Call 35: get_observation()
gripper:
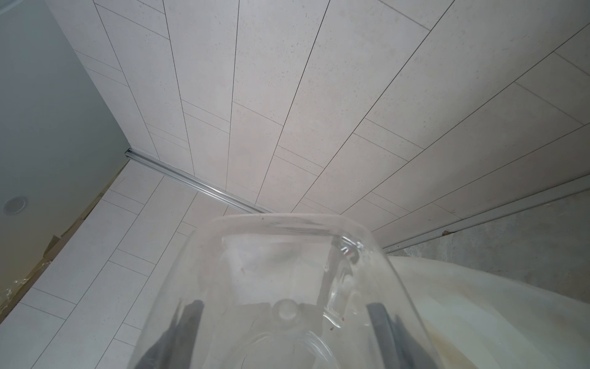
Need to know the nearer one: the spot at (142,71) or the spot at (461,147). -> The spot at (461,147).
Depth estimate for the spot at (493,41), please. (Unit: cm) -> 24.7 cm.
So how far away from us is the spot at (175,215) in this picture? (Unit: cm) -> 71.0 cm.
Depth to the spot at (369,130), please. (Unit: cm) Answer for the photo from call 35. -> 38.6 cm.
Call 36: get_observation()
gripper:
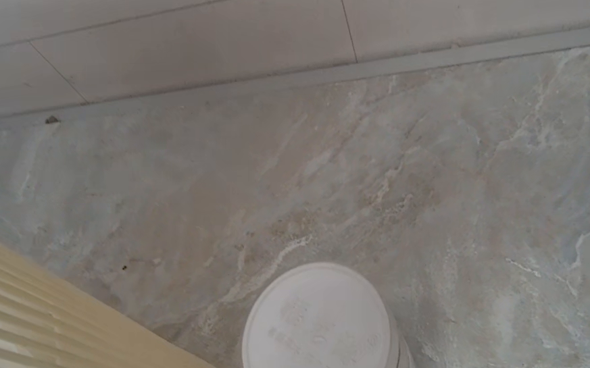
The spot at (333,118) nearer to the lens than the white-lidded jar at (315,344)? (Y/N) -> N.
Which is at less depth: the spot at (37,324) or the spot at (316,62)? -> The spot at (37,324).
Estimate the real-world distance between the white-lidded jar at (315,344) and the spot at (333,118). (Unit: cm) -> 29.9 cm.
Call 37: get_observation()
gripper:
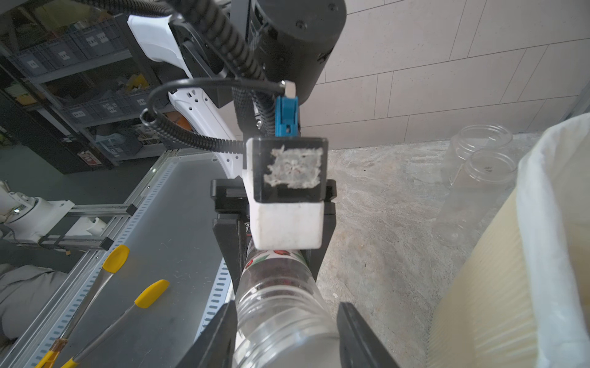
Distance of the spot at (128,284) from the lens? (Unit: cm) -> 50.6 cm.
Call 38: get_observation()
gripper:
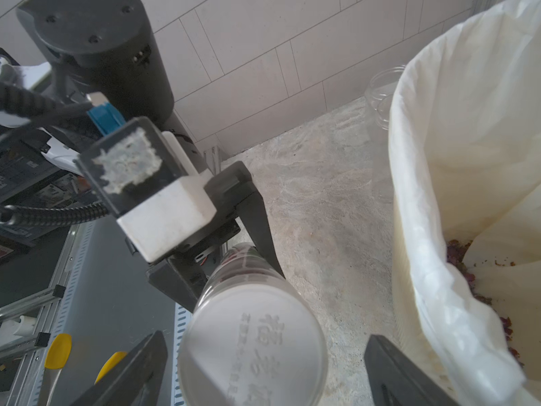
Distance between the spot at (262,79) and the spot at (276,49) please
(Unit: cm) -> 7.3 cm.
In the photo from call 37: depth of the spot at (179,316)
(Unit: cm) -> 43.1 cm.
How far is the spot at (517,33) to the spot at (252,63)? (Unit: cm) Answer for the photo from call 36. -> 27.0 cm.
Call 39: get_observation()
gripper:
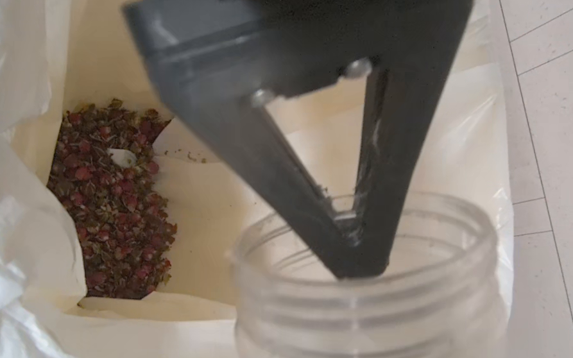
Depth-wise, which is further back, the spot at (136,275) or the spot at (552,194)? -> The spot at (552,194).
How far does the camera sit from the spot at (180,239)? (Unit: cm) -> 39.8 cm.
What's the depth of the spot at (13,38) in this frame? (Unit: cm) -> 13.3 cm.
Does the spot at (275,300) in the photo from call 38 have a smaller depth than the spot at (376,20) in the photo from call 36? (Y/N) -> Y.
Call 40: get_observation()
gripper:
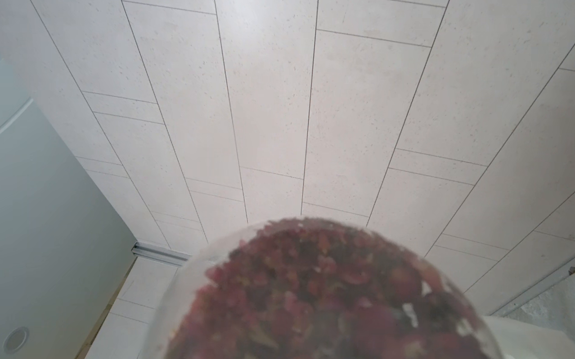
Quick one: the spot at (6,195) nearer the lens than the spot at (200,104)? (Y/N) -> N.
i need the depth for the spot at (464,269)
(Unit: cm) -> 57.1 cm.
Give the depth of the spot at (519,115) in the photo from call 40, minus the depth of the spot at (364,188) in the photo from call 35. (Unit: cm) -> -16.1 cm.
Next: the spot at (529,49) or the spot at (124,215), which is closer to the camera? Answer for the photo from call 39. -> The spot at (124,215).
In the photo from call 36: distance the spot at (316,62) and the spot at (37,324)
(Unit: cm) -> 38.0 cm.
